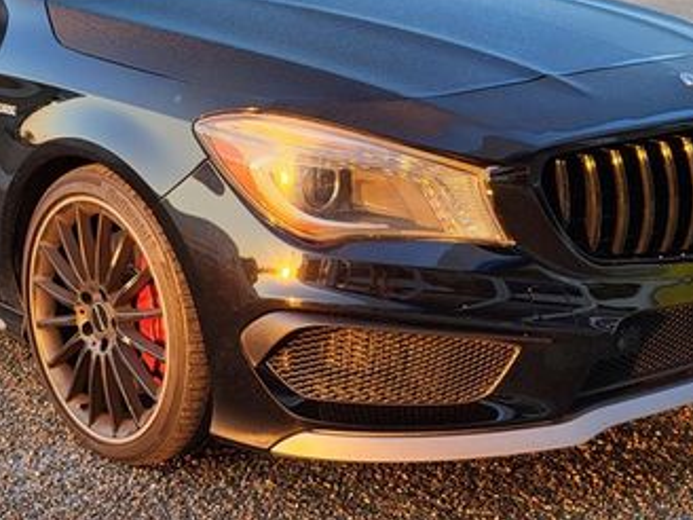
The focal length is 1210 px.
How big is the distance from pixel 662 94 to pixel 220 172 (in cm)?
101

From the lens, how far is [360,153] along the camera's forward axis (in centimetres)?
250

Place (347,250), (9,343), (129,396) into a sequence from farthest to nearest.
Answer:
(9,343)
(129,396)
(347,250)

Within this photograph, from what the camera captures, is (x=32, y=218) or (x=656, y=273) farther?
(x=32, y=218)

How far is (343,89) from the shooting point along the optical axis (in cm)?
258

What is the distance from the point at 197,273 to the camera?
2627 mm

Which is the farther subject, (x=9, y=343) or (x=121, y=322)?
(x=9, y=343)

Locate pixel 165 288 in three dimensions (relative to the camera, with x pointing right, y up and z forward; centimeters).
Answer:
(-40, -6, 271)

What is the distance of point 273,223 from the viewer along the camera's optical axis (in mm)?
2516

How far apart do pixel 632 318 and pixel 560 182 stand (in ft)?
1.05

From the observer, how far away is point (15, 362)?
371 centimetres

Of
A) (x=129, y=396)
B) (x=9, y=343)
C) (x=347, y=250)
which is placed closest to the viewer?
(x=347, y=250)

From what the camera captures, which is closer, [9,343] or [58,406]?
[58,406]

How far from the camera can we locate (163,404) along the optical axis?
9.15 feet

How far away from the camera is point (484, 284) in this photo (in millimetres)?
2473

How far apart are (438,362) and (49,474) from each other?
1080mm

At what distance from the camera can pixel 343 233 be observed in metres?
2.49

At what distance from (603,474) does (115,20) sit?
1.61 m

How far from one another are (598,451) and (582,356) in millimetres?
623

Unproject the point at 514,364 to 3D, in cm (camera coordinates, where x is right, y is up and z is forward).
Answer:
(34, -21, 252)

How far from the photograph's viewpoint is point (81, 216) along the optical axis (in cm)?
294

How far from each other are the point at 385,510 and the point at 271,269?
0.67 m

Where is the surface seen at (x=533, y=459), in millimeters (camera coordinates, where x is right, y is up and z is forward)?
(448, -480, 3026)
